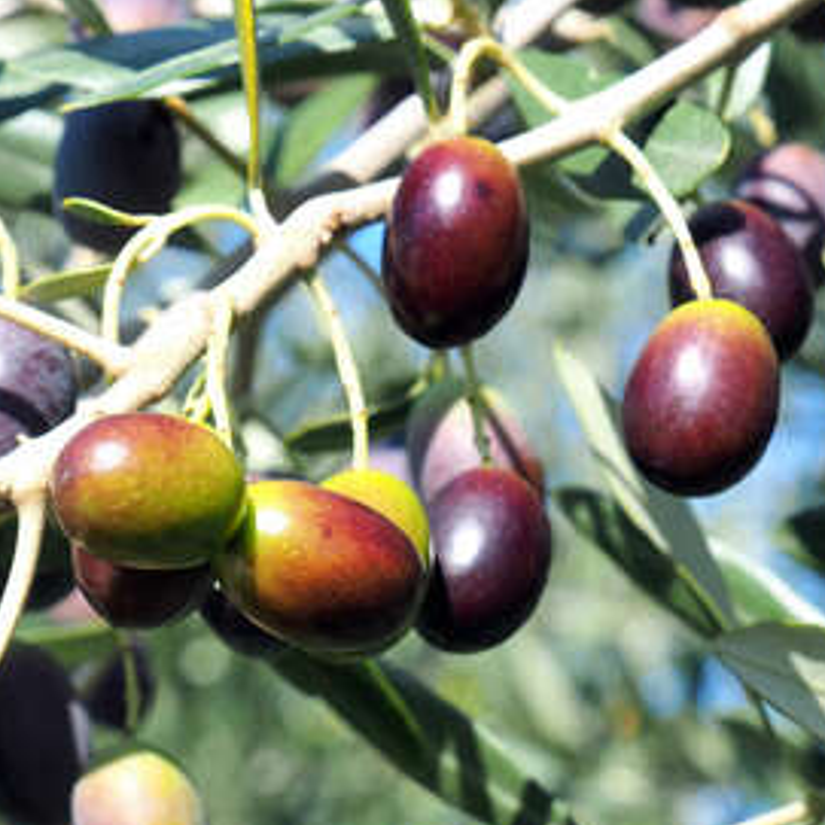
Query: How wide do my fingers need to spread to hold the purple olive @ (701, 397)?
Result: about 0.015 m
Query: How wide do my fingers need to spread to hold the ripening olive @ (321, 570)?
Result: about 0.018 m
